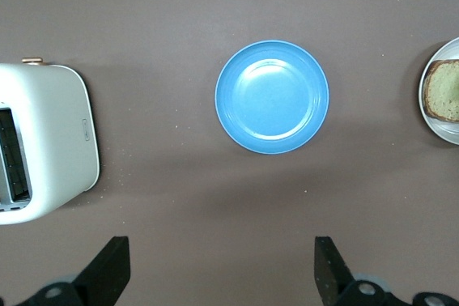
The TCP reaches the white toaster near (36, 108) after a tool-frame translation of 10.6 in left, 2.4 in up and 10.3 in forward.
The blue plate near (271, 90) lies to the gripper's right.
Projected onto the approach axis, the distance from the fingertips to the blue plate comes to 16.0 in.
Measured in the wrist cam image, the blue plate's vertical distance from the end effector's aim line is 3.4 in up.
